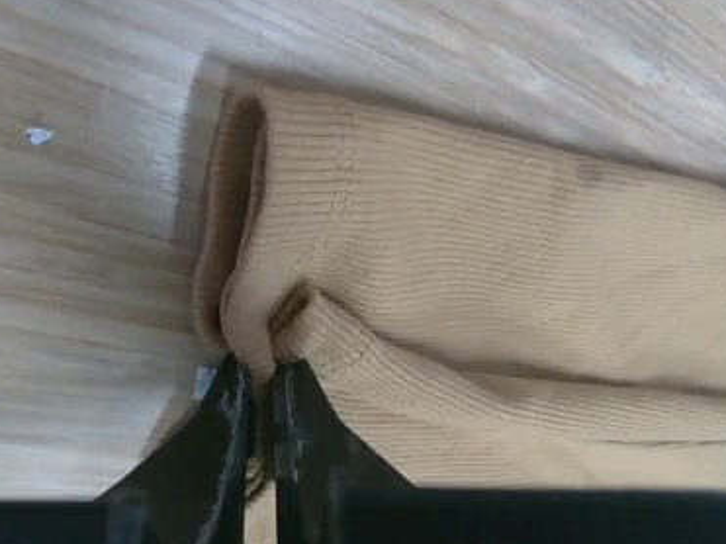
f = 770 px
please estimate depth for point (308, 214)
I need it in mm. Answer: 135 millimetres
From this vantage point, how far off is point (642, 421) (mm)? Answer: 220 millimetres
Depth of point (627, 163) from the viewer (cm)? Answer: 17.9 centimetres
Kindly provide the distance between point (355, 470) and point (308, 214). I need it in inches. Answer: 2.3 inches
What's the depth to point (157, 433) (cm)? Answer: 14.8 centimetres
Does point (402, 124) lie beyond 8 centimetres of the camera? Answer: Yep
